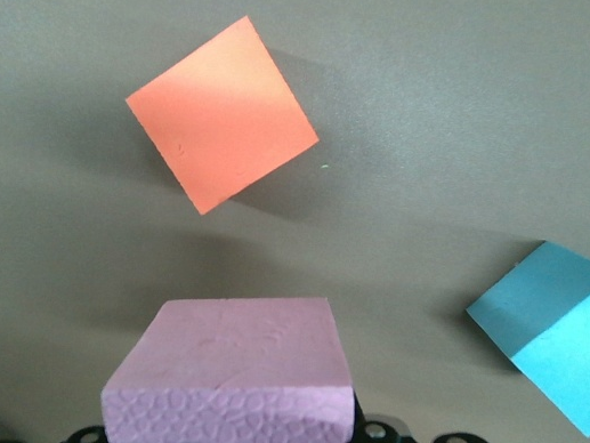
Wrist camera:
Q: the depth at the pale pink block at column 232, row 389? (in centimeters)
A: around 10.8 cm
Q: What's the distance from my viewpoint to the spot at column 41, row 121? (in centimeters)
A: around 23.9 cm
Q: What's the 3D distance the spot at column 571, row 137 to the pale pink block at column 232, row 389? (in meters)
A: around 0.229 m
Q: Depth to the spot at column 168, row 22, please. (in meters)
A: around 0.229 m
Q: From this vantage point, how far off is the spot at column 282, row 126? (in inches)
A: around 7.3 in
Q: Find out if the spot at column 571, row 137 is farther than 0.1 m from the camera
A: yes
